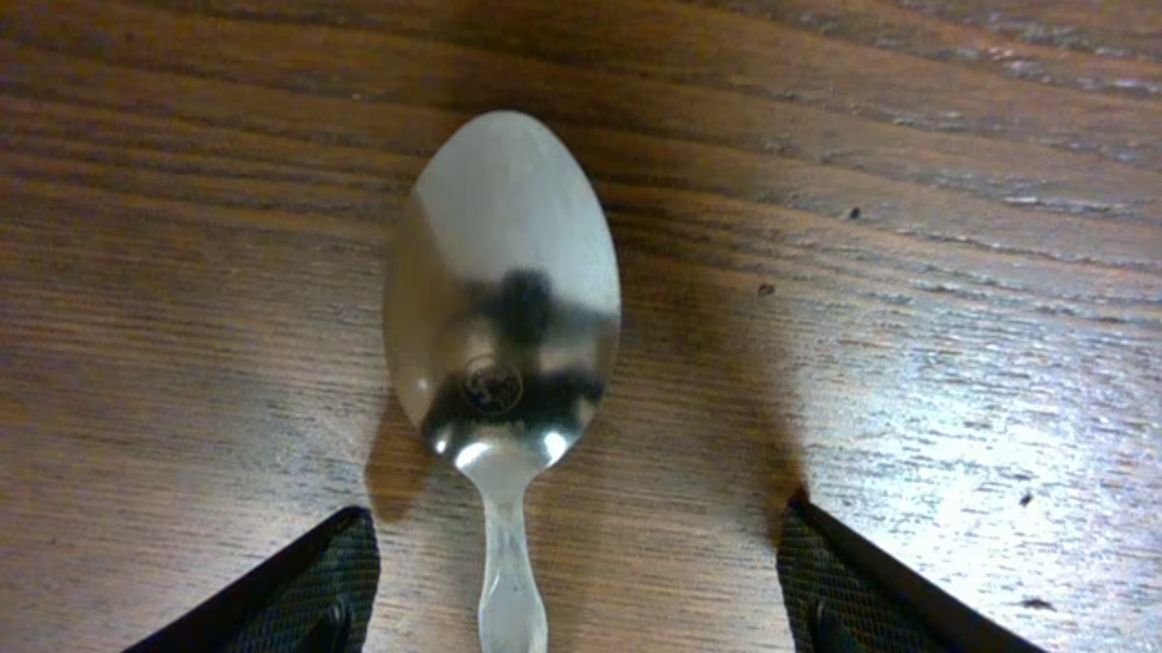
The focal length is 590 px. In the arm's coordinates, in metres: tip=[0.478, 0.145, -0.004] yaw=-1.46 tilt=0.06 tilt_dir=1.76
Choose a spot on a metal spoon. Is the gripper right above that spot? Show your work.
Metal spoon: at (502, 302)
Where the gripper would land: (578, 522)
Offset right in the image ≈ -0.008 m
Offset up in the image ≈ 0.045 m
Image right, in the arm's axes = (cos(yaw), sin(yaw)) = (cos(-1.46), sin(-1.46)) = (0.111, -0.994)
Image up, in the arm's axes = (-sin(yaw), cos(yaw)) = (0.994, 0.111)
Move = offset right × image right + offset up × image up = -0.008 × (0.111, -0.994) + 0.045 × (0.994, 0.111) = (0.044, 0.013) m
New position = tip + move = (0.478, 0.145) + (0.044, 0.013) = (0.522, 0.158) m
Distance to move = √(0.044² + 0.013²) = 0.046 m
Lined up (within 0.02 m)? 0.046 ≥ 0.02, so no
